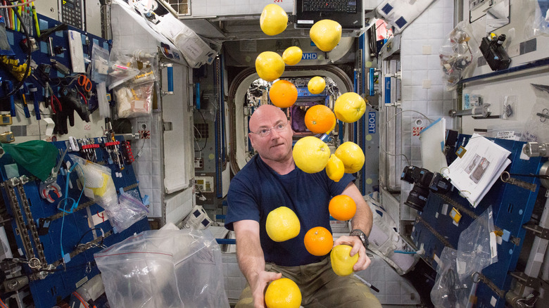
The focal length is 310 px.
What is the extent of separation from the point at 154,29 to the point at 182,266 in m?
2.96

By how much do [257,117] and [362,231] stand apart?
918 millimetres

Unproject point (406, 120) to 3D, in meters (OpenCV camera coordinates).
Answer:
(1.54, -0.39, 3.63)

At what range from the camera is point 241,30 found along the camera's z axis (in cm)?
462

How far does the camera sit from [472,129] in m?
3.13

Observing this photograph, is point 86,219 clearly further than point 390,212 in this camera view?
No

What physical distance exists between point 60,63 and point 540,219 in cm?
391

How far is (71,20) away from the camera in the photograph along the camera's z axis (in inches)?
122

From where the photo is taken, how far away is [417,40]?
3.51 m

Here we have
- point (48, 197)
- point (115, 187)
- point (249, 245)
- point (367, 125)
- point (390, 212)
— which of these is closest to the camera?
point (249, 245)

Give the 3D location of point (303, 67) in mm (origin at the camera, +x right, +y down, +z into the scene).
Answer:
(565, -1708, 6168)

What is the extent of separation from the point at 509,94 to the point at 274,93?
220 centimetres

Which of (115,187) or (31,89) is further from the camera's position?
(115,187)

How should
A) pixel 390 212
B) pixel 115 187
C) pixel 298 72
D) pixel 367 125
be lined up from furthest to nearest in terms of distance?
pixel 298 72, pixel 367 125, pixel 390 212, pixel 115 187

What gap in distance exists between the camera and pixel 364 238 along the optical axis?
63.9 inches

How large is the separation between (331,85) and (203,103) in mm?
6201

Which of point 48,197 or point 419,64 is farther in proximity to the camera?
point 419,64

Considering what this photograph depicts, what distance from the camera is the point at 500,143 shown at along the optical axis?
2.31 m

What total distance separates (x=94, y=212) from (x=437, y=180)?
3196 mm

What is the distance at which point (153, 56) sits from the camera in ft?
12.0

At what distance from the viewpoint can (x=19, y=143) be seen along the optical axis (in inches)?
86.3

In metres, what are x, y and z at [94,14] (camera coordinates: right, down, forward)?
(-2.04, -1.58, 3.53)

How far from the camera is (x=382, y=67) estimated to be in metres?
4.24
